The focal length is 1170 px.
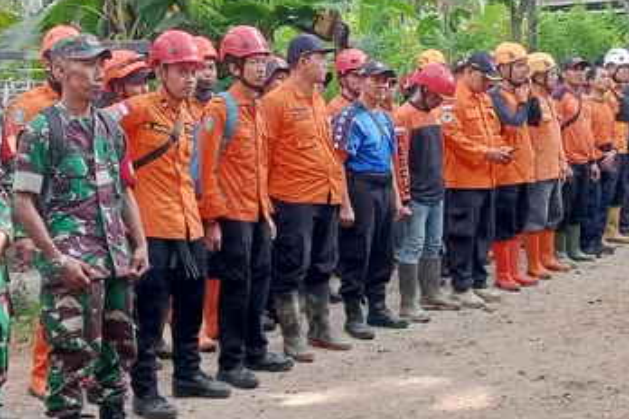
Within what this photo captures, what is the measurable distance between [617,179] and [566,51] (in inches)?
368

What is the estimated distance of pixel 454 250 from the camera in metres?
9.90

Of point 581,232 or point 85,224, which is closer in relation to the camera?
point 85,224

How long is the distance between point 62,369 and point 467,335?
3.88 meters

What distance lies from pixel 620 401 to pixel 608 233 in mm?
7152

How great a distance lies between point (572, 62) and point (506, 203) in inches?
97.9

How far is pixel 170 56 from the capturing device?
239 inches

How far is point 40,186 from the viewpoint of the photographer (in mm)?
5292

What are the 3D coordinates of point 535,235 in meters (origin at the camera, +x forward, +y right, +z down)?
(10.94, 2.09, 0.25)

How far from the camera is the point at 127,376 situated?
20.1 feet

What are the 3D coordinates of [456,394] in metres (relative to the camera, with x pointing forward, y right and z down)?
(6.72, 0.82, 1.08)

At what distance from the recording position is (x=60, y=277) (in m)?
5.23

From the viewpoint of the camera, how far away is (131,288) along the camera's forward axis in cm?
557

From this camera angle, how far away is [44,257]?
17.3ft

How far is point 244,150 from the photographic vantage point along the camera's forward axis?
7.06 metres

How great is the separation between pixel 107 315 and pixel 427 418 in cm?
185

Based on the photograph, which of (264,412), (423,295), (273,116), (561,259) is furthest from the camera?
(561,259)

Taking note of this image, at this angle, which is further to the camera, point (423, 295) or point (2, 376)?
point (423, 295)

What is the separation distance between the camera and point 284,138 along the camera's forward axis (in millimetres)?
7719

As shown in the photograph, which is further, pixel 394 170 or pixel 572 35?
pixel 572 35

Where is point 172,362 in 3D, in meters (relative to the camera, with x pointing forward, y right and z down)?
(7.35, -0.89, 0.96)

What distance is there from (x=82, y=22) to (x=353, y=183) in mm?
3475

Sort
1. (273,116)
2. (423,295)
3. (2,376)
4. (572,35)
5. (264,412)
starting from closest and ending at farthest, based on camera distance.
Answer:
(2,376), (264,412), (273,116), (423,295), (572,35)
